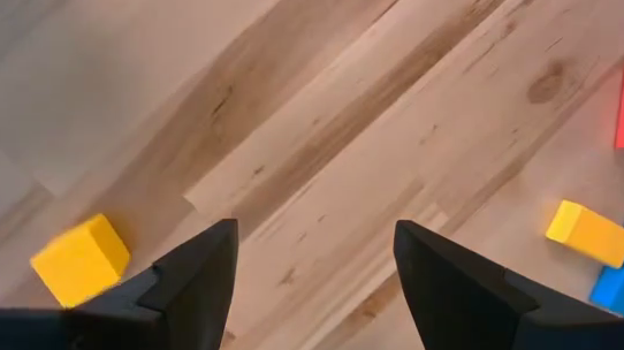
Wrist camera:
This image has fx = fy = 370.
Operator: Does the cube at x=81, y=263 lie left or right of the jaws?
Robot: left
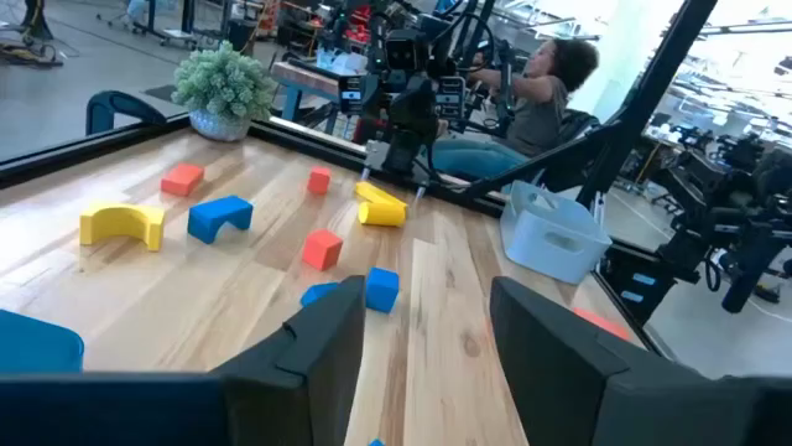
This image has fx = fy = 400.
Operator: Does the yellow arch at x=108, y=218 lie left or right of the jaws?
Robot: left
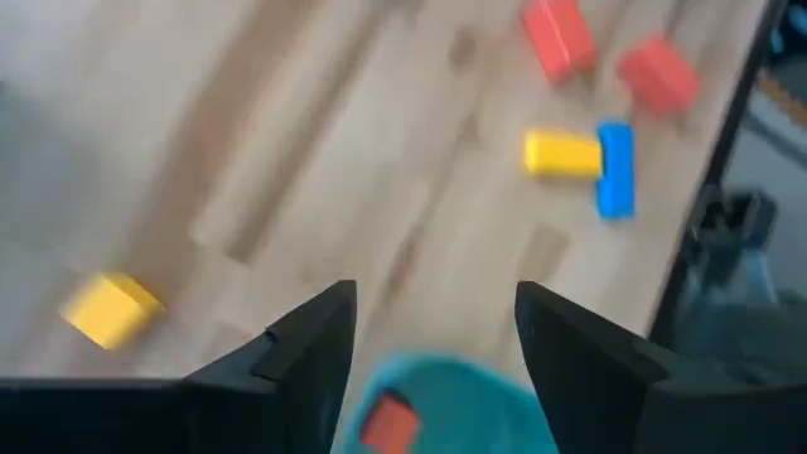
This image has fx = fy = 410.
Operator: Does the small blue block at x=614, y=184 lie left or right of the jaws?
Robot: right
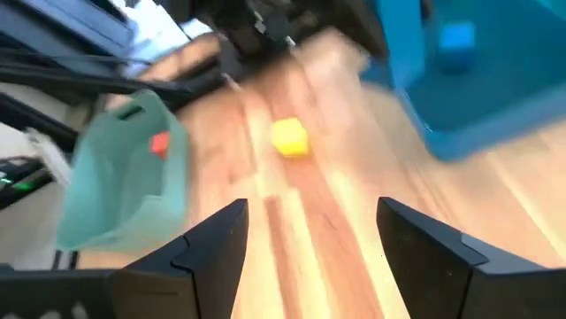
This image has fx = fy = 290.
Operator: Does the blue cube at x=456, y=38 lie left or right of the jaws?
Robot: right
